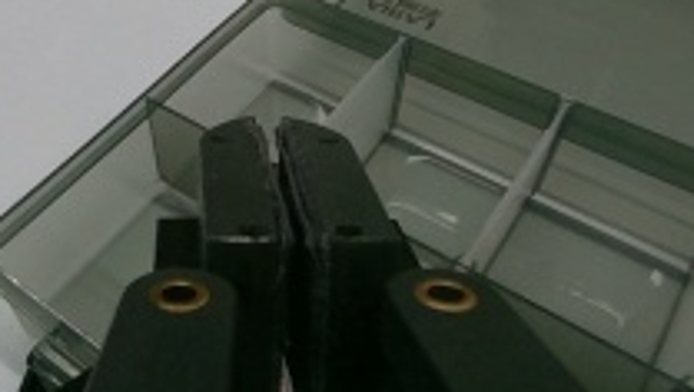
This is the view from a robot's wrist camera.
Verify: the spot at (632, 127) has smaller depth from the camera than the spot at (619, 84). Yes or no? Yes
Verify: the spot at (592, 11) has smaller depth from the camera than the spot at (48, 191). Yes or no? No
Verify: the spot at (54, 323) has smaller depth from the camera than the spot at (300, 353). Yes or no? No
